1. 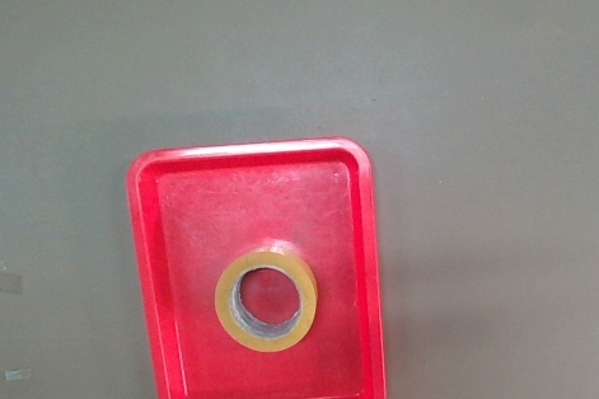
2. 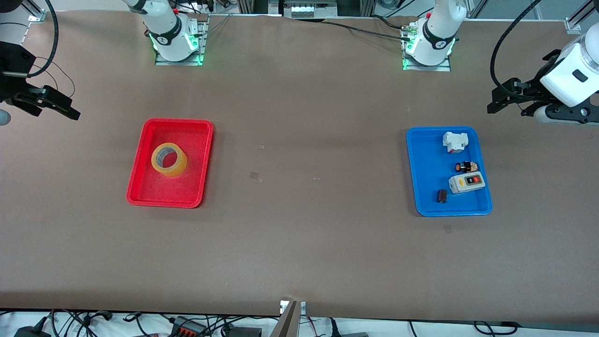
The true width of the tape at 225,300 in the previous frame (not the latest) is 0.11 meters.
